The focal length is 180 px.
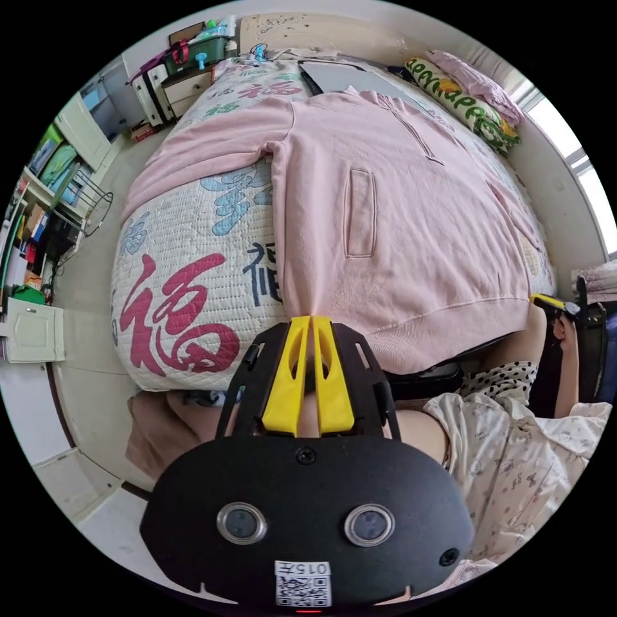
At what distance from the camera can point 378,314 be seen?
0.811 feet

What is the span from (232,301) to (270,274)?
2.64 inches

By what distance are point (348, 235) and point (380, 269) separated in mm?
71

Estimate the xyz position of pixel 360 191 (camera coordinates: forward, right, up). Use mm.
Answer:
(262, 84, 215)

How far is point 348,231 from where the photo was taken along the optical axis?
0.846ft

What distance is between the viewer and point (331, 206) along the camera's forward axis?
0.26 metres

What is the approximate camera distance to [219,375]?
26.9 centimetres

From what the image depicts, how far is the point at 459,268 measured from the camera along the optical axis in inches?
10.47

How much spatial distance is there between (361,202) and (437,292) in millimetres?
197

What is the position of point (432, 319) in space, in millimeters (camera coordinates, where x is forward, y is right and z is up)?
(253, 194, -5)

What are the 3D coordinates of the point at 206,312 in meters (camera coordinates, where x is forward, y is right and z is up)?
(0.237, -0.152, 0.005)

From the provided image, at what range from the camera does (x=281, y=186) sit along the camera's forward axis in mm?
257

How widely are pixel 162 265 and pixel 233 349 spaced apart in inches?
7.41

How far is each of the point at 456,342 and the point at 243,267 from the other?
0.38m

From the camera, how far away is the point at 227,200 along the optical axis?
0.872 ft

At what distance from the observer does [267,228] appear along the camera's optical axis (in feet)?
0.86

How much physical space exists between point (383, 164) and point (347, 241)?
0.22 meters

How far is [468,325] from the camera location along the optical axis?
260 mm
